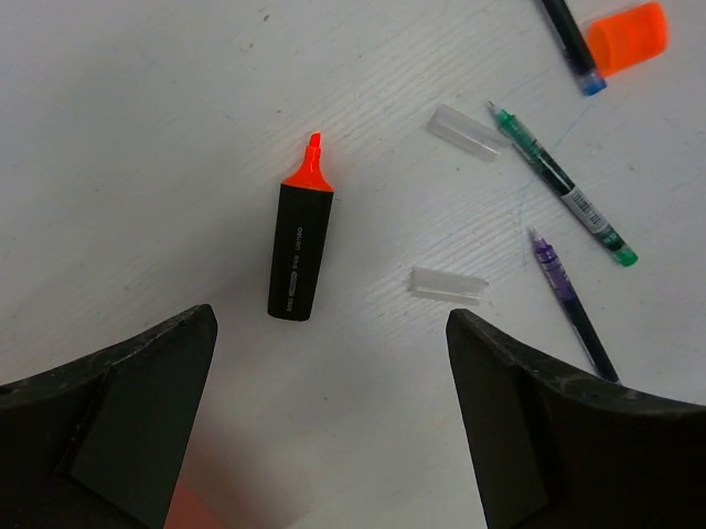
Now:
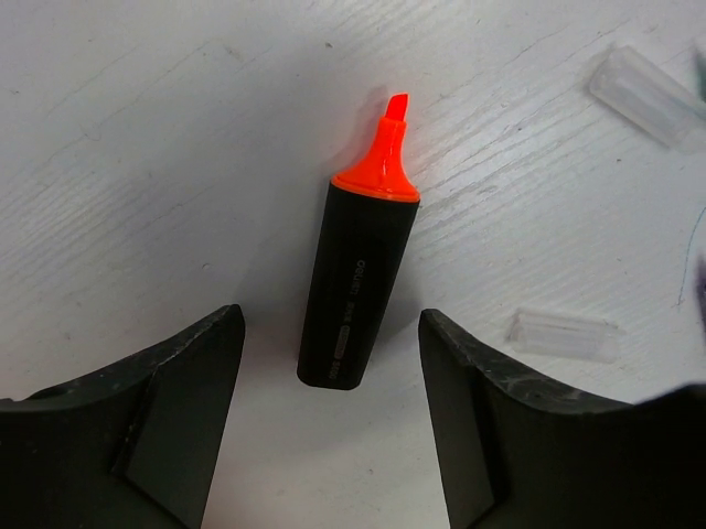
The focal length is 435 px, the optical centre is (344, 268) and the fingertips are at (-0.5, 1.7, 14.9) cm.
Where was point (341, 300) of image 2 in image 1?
[290, 254]
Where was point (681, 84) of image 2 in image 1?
[484, 124]
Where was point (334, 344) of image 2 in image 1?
[288, 286]
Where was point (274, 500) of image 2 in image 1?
[255, 423]
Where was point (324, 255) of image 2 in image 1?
[280, 226]
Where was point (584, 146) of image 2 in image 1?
[433, 161]
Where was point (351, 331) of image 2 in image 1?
[298, 275]
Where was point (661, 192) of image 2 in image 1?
[490, 188]
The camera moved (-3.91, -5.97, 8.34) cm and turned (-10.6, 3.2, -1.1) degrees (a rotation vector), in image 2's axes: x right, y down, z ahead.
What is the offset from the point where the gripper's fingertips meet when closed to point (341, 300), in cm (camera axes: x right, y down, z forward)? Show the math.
Match in image 1: (290, 254)
Lens distortion: small
Corrected for the turn = (290, 254) rotated by (10.6, -3.2, 1.1) degrees = (265, 170)
Parallax in y = 170 - 300 = -130 px
Pixels from centre = 170 - 268 = -98 px
Depth = (focal length × move down - pixels from centre × move ahead) / parallax = (435 × (-5.97) - (-98) × 8.34) / (-130) = (-2596.95 - (-817.32)) / (-130) = -1779.63 / (-130) = 13.7 cm
Right of the camera = (x - centre x) × depth / focal length = (341 - 344) × 13.7 / 435 = -0.1 cm
Down from the camera = (y - centre y) × depth / focal length = (300 - 268) × 13.7 / 435 = 1.0 cm
Offset = (right, down, depth) - fingertips = (-0.1, 1.0, 13.7) - (-0.5, 1.7, 14.9) = (0.4, -0.7, -1.2) cm
If I closed now, would that point be between the fingertips? maybe
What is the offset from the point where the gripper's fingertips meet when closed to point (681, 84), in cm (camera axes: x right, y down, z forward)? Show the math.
Match in image 1: (484, 124)
Lens distortion: small
Corrected for the turn = (484, 124) rotated by (10.6, -3.2, 1.1) degrees = (472, 34)
Parallax in x = 472 - 681 = -209 px
Pixels from centre = 472 - 344 = 128 px
Depth = (focal length × move right - pixels from centre × move ahead) / parallax = (435 × (-3.91) - 128 × 8.34) / (-209) = (-1700.85 - 1067.52) / (-209) = -2768.37 / (-209) = 13.2 cm
Right of the camera = (x - centre x) × depth / focal length = (681 - 344) × 13.2 / 435 = 10.2 cm
Down from the camera = (y - centre y) × depth / focal length = (84 - 268) × 13.2 / 435 = -5.6 cm
Offset = (right, down, depth) - fingertips = (10.2, -5.6, 13.2) - (-0.5, 1.7, 14.9) = (10.7, -7.3, -1.7) cm
If I closed now, would that point be between the fingertips? no
